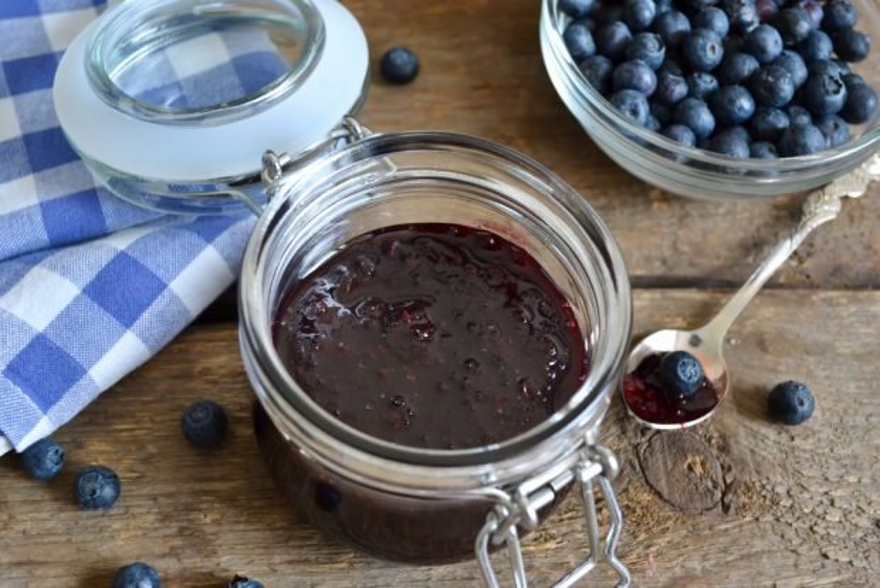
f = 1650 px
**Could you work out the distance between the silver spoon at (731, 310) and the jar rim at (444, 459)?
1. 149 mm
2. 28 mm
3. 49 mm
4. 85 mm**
1.

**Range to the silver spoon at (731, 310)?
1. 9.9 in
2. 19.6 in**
2.

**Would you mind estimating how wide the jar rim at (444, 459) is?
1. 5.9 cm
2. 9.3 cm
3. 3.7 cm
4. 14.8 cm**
2.

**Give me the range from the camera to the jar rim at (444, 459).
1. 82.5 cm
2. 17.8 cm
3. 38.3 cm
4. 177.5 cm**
3.

